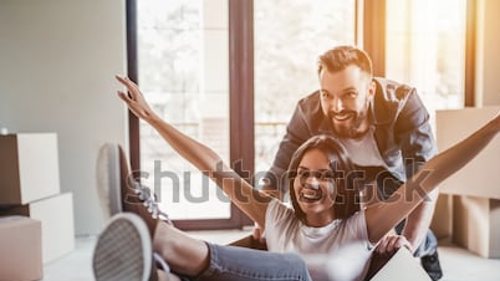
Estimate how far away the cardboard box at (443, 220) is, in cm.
347.5
